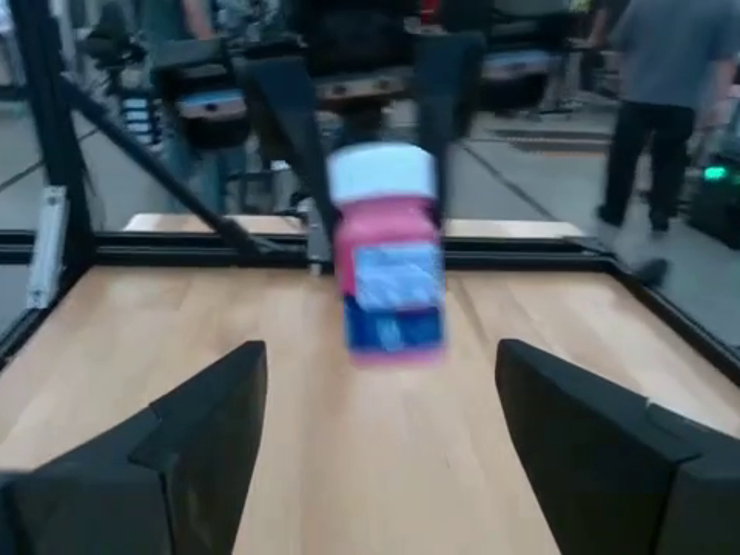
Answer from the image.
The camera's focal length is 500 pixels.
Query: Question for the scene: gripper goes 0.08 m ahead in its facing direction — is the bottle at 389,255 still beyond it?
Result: no
